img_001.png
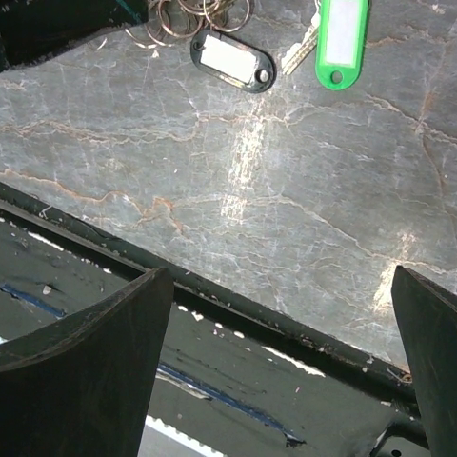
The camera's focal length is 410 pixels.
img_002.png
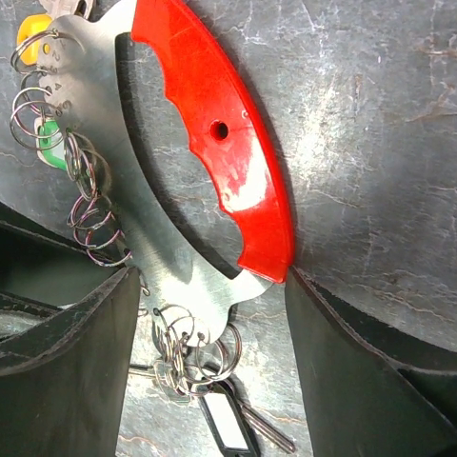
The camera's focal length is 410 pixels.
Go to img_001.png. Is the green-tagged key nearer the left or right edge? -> right
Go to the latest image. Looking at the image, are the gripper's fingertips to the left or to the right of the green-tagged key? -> right
